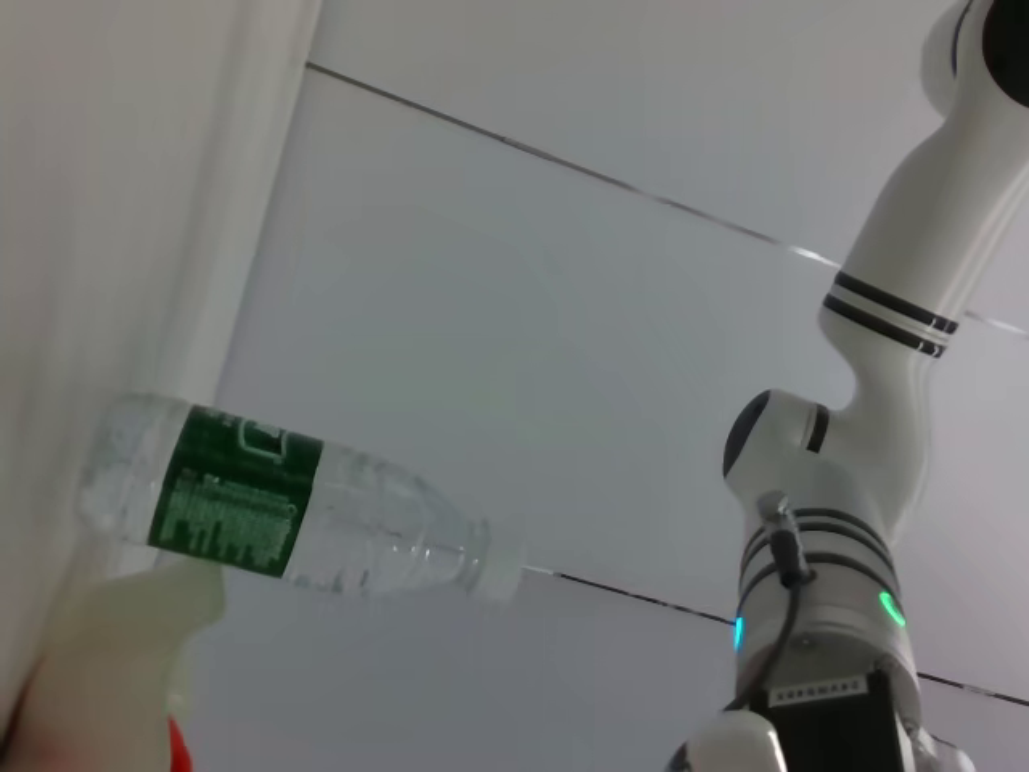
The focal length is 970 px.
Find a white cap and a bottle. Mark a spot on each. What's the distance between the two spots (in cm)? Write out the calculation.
White cap: pixel (494, 586), depth: about 41.3 cm
Bottle: pixel (209, 483), depth: about 37.2 cm
Offset in the image plane: about 11.7 cm
Depth offset = 41.3 - 37.2 = 4.1 cm
Distance = sqrt(offset in the image plane^2 + depth offset^2) = sqrt(11.7^2 + 4.1^2) = 12.4 cm
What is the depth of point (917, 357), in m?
0.516
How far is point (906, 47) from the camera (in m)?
0.783
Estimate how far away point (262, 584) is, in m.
0.842
